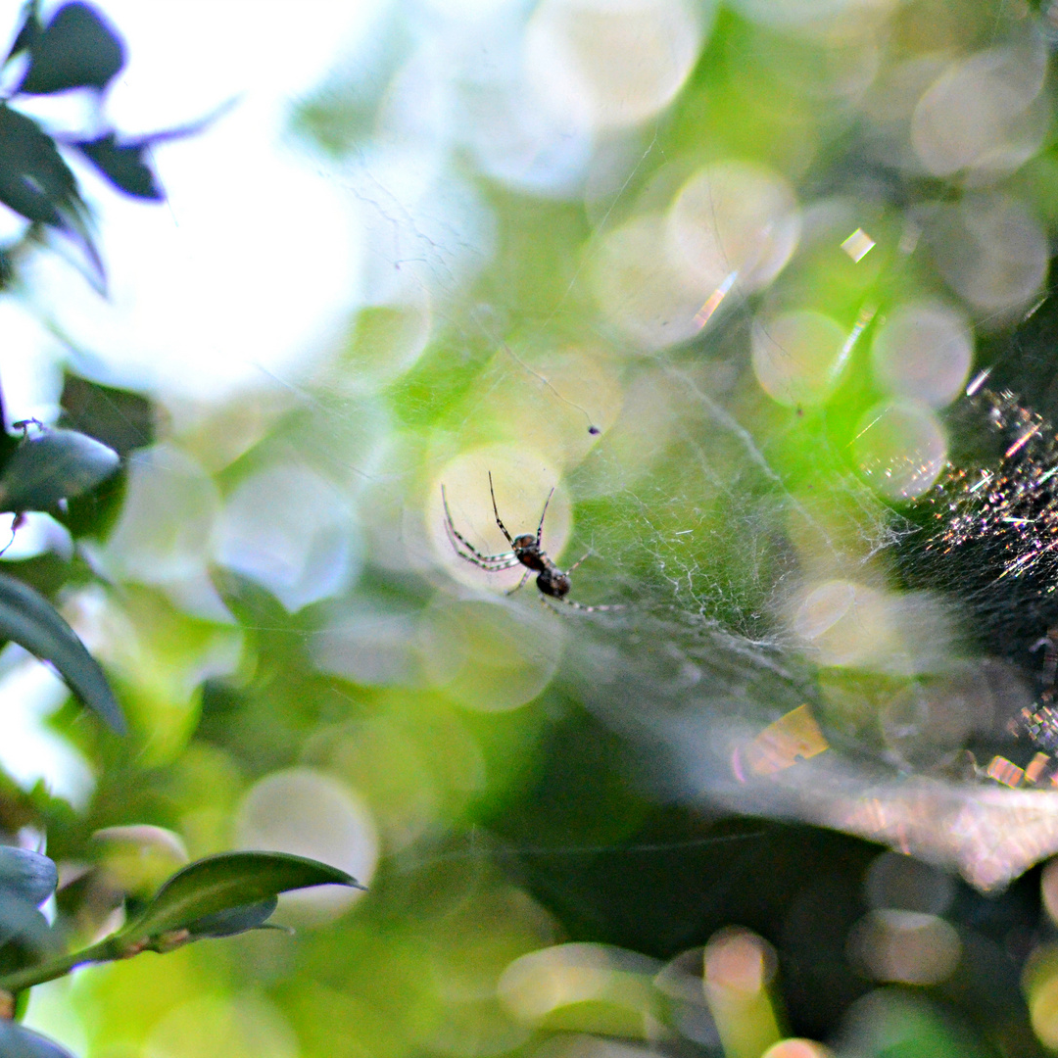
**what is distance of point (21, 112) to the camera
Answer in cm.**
10.3cm.

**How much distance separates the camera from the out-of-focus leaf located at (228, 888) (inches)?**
3.7in.

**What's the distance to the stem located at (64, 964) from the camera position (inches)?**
3.7in.

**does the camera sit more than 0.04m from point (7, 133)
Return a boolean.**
True

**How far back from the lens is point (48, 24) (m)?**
0.102m.

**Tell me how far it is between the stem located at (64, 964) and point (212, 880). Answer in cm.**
1.5cm.

